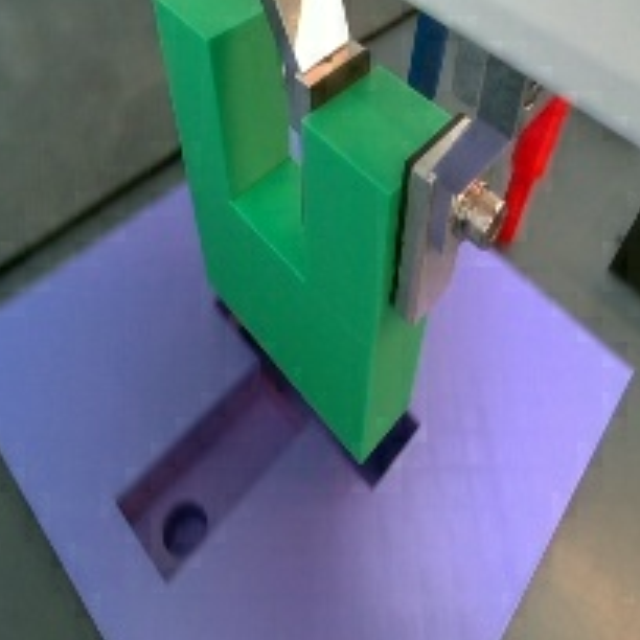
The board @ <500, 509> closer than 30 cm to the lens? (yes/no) Yes.
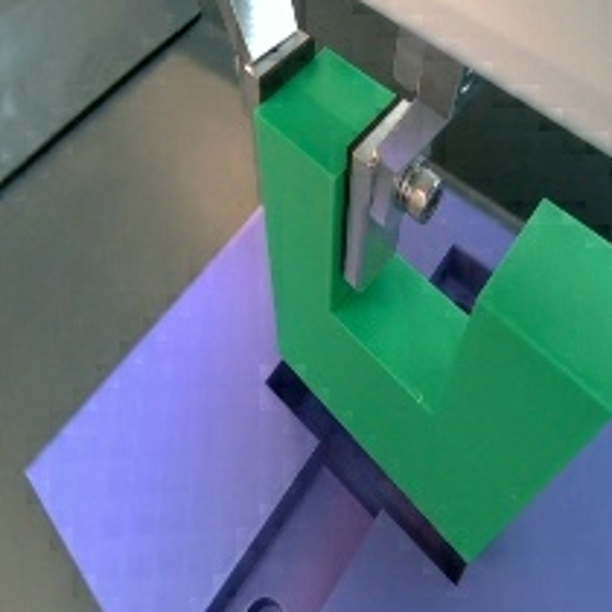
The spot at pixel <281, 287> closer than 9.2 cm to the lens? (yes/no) No.
